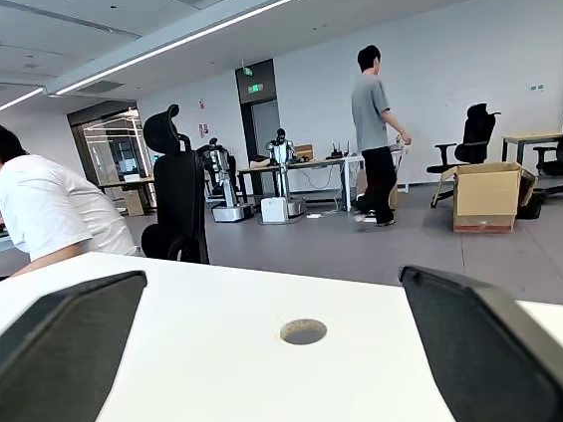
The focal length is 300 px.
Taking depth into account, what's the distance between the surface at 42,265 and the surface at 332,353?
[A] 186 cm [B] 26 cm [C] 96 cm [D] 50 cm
C

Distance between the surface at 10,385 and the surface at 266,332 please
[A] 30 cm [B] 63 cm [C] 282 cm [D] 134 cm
A

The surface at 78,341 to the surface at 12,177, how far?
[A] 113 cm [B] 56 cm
A

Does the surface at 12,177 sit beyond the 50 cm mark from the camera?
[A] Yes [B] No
A

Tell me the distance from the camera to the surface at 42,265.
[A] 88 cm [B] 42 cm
A

